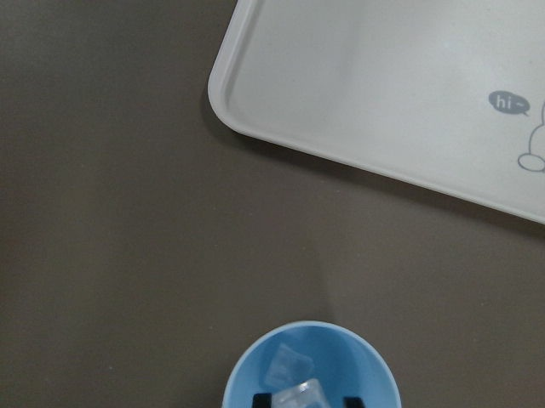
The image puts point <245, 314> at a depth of 0.256 m.
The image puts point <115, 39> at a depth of 0.293 m.
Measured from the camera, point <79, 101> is 0.285 m away.
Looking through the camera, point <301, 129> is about 0.275 m away.
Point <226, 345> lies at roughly 0.253 m from the camera.
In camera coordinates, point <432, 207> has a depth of 0.264 m.
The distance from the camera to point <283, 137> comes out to 0.273 m.
